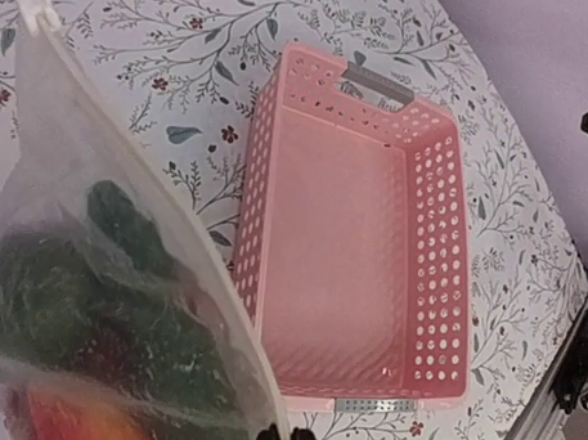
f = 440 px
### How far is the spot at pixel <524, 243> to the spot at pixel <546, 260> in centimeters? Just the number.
6.4

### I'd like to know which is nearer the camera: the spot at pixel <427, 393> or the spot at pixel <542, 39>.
spot at pixel <427, 393>

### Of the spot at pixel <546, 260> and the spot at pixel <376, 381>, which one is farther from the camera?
spot at pixel <546, 260>

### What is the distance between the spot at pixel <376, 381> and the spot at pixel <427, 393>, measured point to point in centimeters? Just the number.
5.1

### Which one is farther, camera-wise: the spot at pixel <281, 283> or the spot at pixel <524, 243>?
spot at pixel <524, 243>

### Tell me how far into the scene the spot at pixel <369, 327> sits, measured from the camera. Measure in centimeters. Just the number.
41.2

